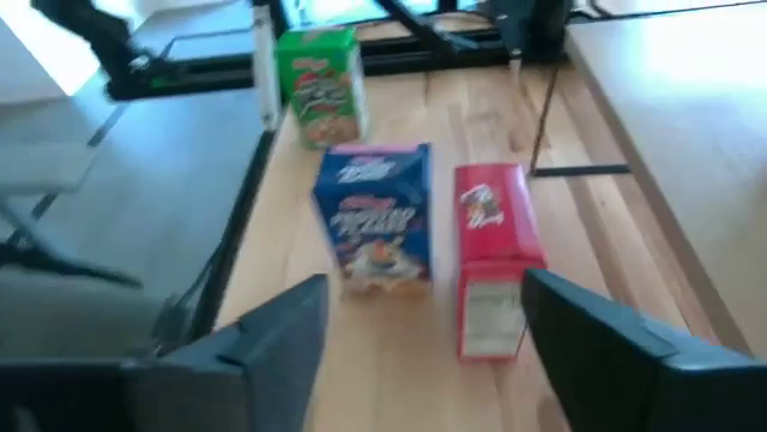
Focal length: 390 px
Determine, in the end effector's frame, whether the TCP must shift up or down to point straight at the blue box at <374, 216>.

Down

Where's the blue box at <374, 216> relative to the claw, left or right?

Left

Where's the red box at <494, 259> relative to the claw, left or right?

Right

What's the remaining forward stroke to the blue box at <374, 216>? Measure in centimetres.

13.7 centimetres

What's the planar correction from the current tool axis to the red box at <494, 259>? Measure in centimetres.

Right: 4.0 centimetres, down: 3.1 centimetres

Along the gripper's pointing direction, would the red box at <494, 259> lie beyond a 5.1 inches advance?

No

